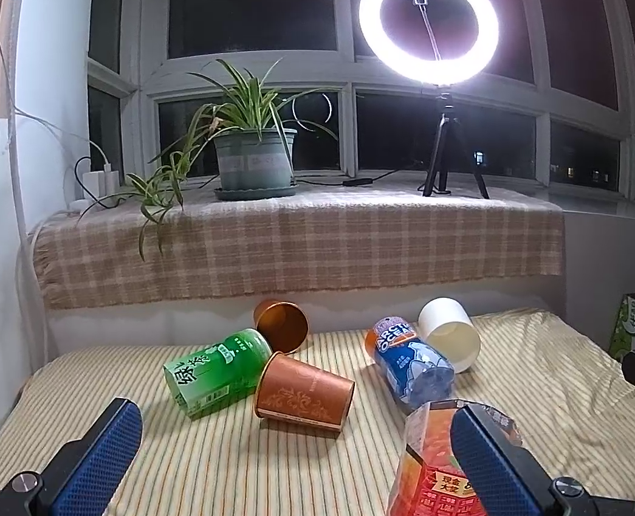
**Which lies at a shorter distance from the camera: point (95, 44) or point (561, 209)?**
point (561, 209)

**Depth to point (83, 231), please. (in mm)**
477

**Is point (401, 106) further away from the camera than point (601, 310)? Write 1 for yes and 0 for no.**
1

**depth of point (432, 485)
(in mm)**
178

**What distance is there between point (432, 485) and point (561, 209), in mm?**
617

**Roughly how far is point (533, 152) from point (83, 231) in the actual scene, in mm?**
1650

